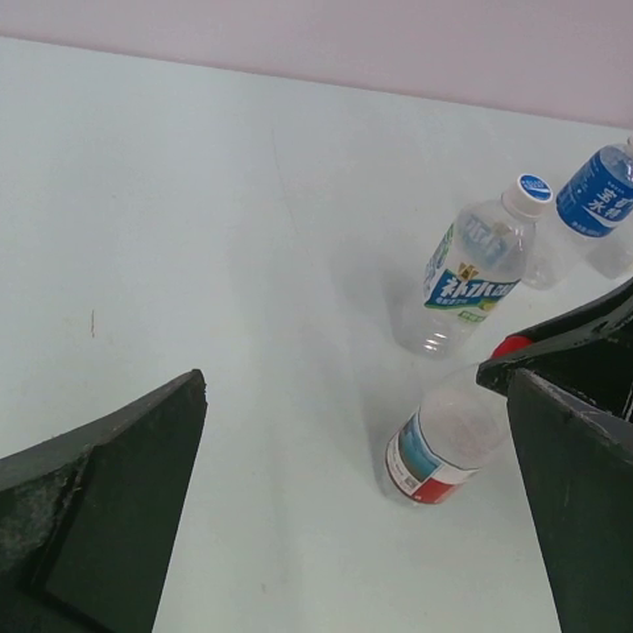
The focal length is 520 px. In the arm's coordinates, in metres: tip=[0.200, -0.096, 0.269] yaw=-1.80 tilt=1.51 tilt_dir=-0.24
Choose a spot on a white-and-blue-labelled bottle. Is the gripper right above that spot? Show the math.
White-and-blue-labelled bottle: pixel (470, 271)
Going straight down, the gripper lands at: (251, 559)
Error right in the picture ~ 0.128 m
Error up in the picture ~ 0.187 m
Picture right, in the arm's axes = (cos(yaw), sin(yaw)) = (cos(-1.80), sin(-1.80)) = (-0.227, -0.974)
Picture up, in the arm's axes = (-sin(yaw), cos(yaw)) = (0.974, -0.227)
Move = error right * picture right + error up * picture up = 0.128 * (-0.227, -0.974) + 0.187 * (0.974, -0.227) = (0.153, -0.167) m
Target = tip + move = (0.200, -0.096) + (0.153, -0.167) = (0.353, -0.263) m
Length of the move = sqrt(0.153**2 + (-0.167)**2) = 0.226 m
Lined up (within 0.02 m)? 0.226 >= 0.02, so no
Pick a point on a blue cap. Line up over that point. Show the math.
Blue cap: pixel (532, 189)
Going straight down, the gripper lands at: (251, 559)
Error right in the picture ~ 0.145 m
Error up in the picture ~ 0.209 m
Picture right, in the arm's axes = (cos(yaw), sin(yaw)) = (cos(-1.80), sin(-1.80)) = (-0.227, -0.974)
Picture up, in the arm's axes = (-sin(yaw), cos(yaw)) = (0.974, -0.227)
Move = error right * picture right + error up * picture up = 0.145 * (-0.227, -0.974) + 0.209 * (0.974, -0.227) = (0.171, -0.189) m
Target = tip + move = (0.200, -0.096) + (0.171, -0.189) = (0.371, -0.285) m
Length of the move = sqrt(0.171**2 + (-0.189)**2) = 0.255 m
Lined up before the move (within 0.02 m)? 0.255 >= 0.02, so no
